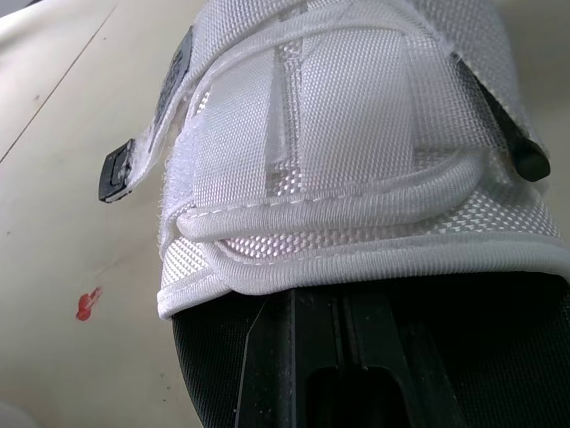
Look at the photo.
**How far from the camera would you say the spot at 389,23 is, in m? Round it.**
0.08 metres

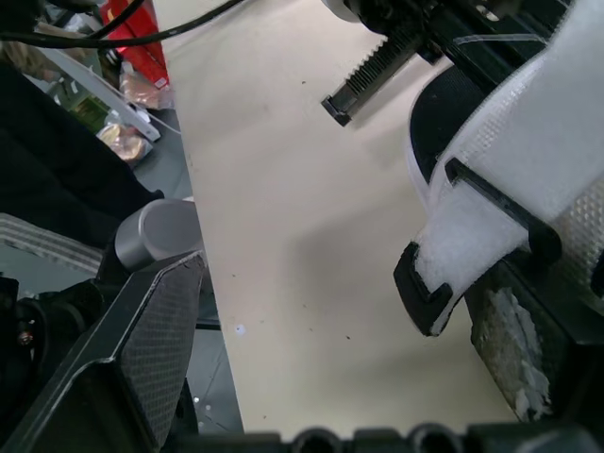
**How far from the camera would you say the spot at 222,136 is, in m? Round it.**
0.22 metres

